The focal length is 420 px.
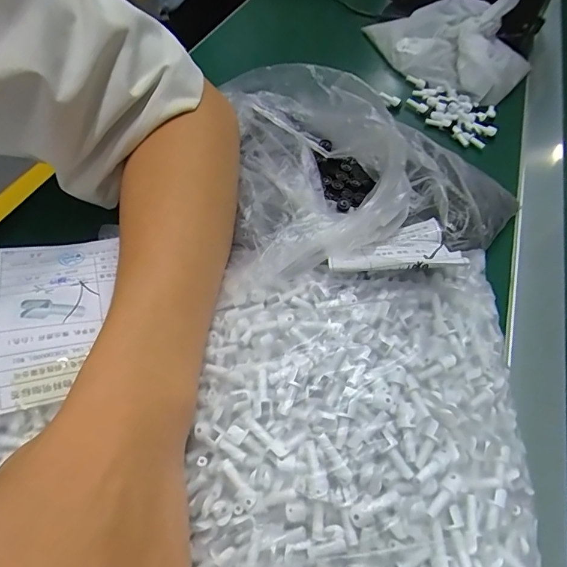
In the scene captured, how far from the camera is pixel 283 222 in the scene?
0.273 metres

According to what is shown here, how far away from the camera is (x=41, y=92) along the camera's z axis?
0.206 metres

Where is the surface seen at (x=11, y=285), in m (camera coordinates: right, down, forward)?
(-0.151, 0.001, 0.240)

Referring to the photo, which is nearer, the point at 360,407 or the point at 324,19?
the point at 360,407

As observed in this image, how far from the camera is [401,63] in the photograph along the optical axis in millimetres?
475

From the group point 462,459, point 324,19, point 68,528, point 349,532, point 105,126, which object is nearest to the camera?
point 68,528

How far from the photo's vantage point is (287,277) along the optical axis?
255 millimetres

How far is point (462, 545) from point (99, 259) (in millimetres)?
242

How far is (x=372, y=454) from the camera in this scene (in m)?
0.199

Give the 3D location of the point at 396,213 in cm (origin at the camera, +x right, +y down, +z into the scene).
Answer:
(7.2, -4.4, 26.4)

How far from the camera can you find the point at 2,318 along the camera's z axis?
0.223m

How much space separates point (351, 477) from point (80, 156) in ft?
0.736

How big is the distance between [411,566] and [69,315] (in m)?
0.204

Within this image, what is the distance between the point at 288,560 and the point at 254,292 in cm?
13.3

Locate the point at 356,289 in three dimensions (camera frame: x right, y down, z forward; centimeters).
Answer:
(4.1, 0.3, 23.8)

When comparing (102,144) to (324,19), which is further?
(324,19)

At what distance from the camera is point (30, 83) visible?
0.666ft

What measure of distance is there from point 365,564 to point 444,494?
4.7 centimetres

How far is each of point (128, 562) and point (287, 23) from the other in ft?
2.418

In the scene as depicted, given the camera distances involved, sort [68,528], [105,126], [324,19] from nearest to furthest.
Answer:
[68,528] < [105,126] < [324,19]

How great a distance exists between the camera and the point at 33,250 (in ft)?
0.858

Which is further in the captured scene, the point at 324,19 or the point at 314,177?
the point at 324,19

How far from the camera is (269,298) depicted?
0.251m
